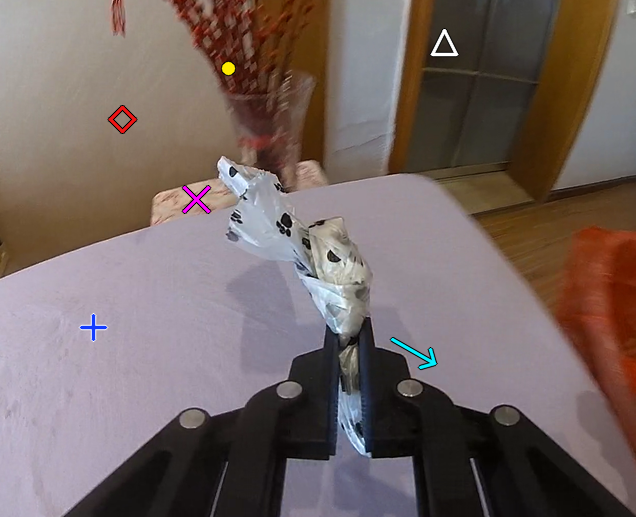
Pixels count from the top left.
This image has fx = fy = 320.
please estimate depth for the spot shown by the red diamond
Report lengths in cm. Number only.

58.2

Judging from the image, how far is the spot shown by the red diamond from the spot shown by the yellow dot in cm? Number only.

42.5

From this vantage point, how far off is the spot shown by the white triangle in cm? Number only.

89.8

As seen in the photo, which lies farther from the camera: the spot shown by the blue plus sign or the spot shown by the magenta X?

spot shown by the magenta X

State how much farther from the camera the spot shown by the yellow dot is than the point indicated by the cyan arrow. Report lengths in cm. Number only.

17.8

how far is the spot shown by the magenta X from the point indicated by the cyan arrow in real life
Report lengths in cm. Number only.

55.8

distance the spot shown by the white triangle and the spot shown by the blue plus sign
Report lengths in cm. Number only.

127.7

